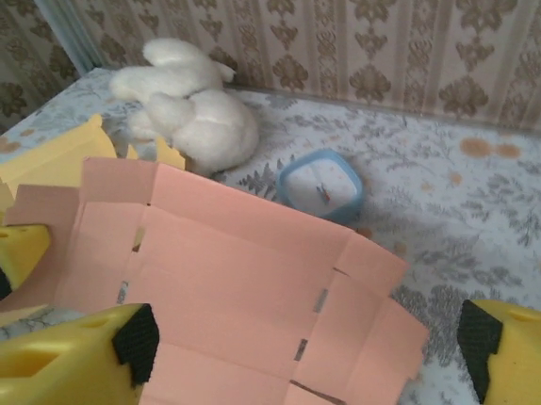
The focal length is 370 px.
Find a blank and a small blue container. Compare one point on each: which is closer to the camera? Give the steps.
Blank: at (237, 293), depth: about 27.4 cm
Small blue container: at (320, 184), depth: about 44.0 cm
Depths: 27.4 < 44.0
Answer: blank
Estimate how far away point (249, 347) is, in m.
0.28
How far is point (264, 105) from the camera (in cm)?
62.0
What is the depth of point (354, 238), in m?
0.26
